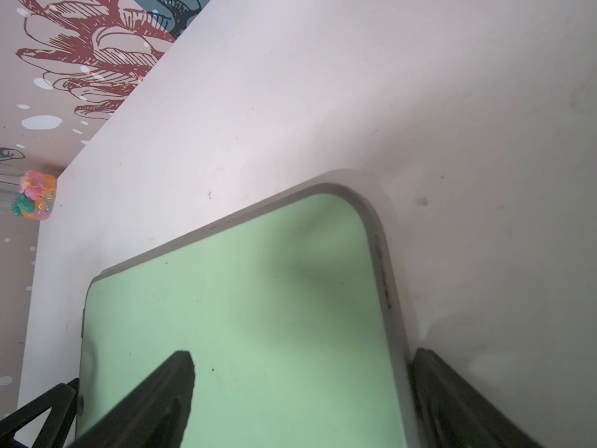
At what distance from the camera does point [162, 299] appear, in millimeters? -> 187
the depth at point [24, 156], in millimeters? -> 452
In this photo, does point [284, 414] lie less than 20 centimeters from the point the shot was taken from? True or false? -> True.
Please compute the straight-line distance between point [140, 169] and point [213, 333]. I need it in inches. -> 7.2
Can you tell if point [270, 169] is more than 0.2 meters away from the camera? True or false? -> False.
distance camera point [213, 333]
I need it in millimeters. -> 152
